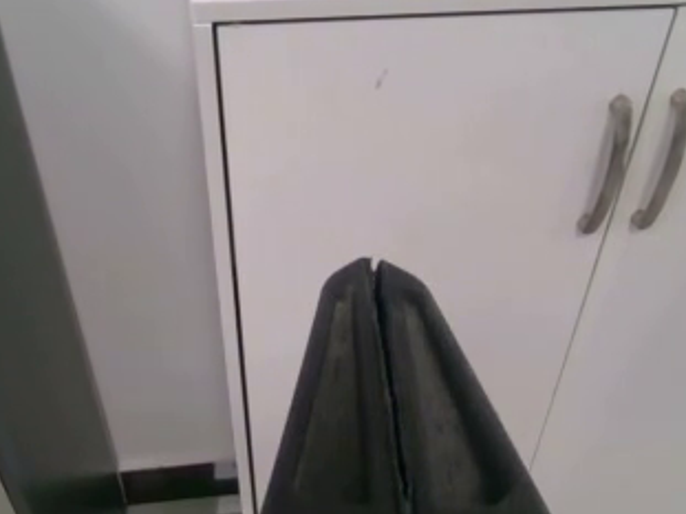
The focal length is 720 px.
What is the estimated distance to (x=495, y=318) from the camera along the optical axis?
0.502 meters

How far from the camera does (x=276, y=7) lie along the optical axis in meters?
0.346

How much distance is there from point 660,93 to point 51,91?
1.577 ft

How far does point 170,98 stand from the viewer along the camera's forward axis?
0.653 m

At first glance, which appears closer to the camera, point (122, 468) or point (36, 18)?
point (36, 18)

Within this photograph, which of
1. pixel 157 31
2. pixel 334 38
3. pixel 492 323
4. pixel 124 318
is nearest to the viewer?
pixel 334 38

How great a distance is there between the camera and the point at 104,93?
0.640m

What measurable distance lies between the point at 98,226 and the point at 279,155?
1.267 ft

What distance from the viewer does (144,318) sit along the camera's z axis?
0.794 m

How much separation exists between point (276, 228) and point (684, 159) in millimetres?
245

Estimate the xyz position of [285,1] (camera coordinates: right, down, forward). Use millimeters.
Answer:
(-27, -117, 345)

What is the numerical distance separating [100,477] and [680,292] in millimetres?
640

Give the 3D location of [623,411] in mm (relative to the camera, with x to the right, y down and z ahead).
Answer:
(227, 126, 592)

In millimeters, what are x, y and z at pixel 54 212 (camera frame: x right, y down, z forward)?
(-280, -42, 700)

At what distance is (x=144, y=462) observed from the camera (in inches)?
36.25

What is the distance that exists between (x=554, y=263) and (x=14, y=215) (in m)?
0.419

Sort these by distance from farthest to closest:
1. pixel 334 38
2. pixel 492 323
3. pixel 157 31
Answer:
pixel 157 31
pixel 492 323
pixel 334 38

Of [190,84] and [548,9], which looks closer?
[548,9]

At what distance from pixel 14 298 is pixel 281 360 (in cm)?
23.5

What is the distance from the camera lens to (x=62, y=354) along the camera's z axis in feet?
2.307

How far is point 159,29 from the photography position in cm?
61.6

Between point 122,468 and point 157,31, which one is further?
point 122,468

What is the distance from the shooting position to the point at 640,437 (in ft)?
2.030
